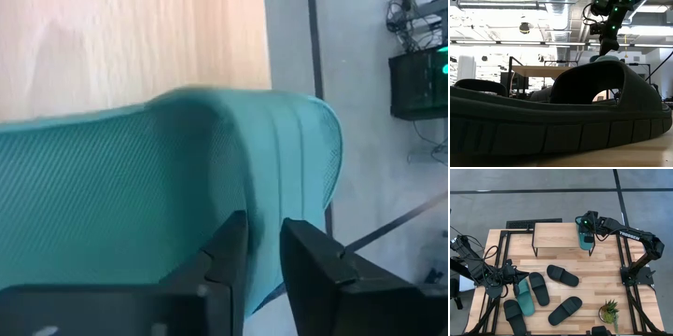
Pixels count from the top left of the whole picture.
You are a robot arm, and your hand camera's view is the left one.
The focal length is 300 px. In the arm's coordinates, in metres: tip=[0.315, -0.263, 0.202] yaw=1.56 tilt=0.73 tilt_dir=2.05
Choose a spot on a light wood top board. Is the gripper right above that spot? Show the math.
Light wood top board: at (102, 51)
Where the gripper would land: (261, 219)
Offset right in the image ≈ -0.036 m
Offset up in the image ≈ 0.072 m
Image right, in the arm's axes = (cos(yaw), sin(yaw)) = (cos(1.56), sin(1.56)) = (0.011, 1.000)
Image up, in the arm's axes = (-sin(yaw), cos(yaw)) = (-1.000, 0.011)
Move = offset right × image right + offset up × image up = -0.036 × (0.011, 1.000) + 0.072 × (-1.000, 0.011) = (-0.072, -0.035) m
Target = tip + move = (0.315, -0.263) + (-0.072, -0.035) = (0.243, -0.298) m
Length of the move = √((-0.072)² + (-0.035)²) = 0.080 m
Lined up (within 0.02 m)? 0.080 ≥ 0.02, so no
